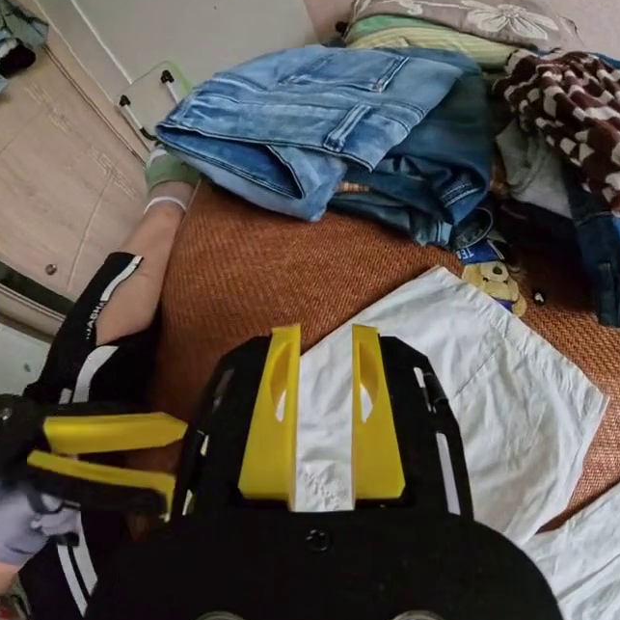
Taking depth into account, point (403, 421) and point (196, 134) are 325 mm apart.
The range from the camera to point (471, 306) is 204 mm.
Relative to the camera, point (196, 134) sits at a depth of 250 mm.
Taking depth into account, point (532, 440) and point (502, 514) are 62 mm apart.
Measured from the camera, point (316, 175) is 219 mm away.
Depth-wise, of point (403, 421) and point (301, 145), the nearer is point (403, 421).
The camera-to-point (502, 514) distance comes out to 130 mm.
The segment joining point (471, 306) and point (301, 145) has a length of 203 mm.
